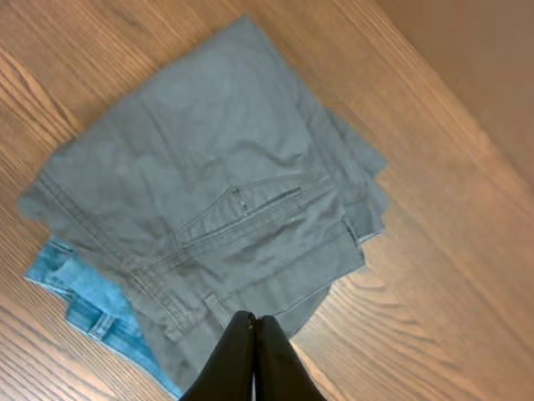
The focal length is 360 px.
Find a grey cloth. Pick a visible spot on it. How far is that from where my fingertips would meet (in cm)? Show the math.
Where the fingertips would meet: at (253, 329), depth: about 9.5 cm
Grey cloth: at (213, 196), depth: about 32.1 cm
Ahead = object depth - fingertip depth = 32.1 - 9.5 = 22.6 cm
Right of the fingertips: about -3.8 cm
Down from the fingertips: about -3.8 cm
Total distance = sqrt(ahead^2 + right^2 + down^2) = sqrt(22.6^2 + (-3.8)^2 + (-3.8)^2) = 23.2 cm
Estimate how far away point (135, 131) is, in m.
0.31
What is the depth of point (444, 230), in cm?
45.8
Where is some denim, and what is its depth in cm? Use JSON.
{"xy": [98, 313], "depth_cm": 32.8}
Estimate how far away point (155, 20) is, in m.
0.40
